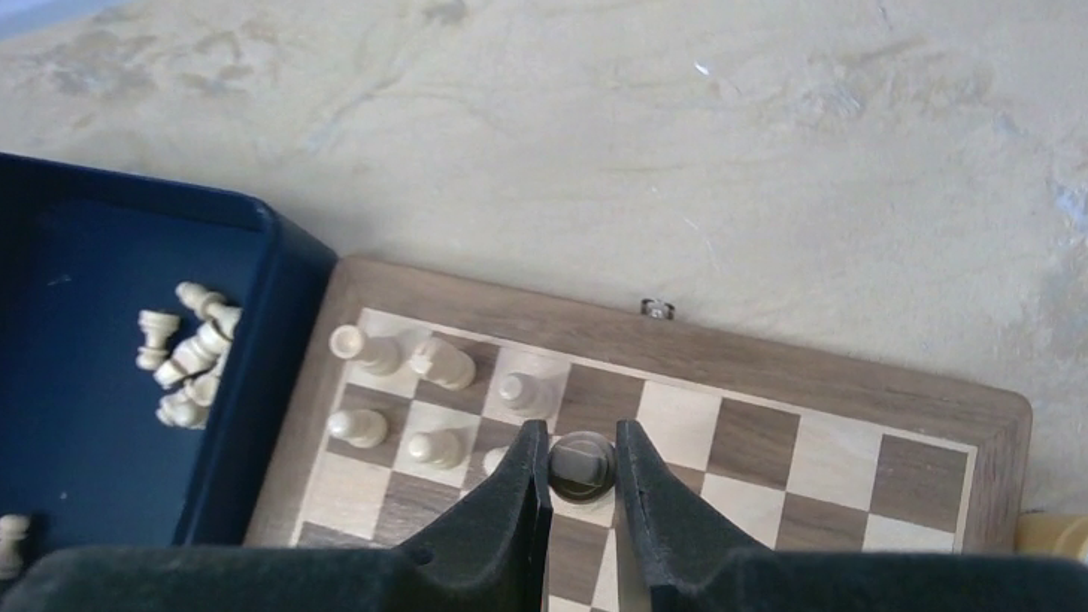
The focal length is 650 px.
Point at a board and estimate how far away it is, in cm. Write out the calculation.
Location: (827, 476)
Opposite edges: (292, 402), (1028, 415)
Apparent size = √((1028 - 292)² + (415 - 402)²) = 736 px
Physical size ≈ 29.2 cm
Depth = focal length × physical size / apparent size = 650 × 29.2 / 736 = 25.8 cm
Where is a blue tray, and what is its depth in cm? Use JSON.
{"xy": [75, 242], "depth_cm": 33.1}
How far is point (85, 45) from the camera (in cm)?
35.8
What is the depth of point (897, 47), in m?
0.30
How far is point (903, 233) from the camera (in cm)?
28.1
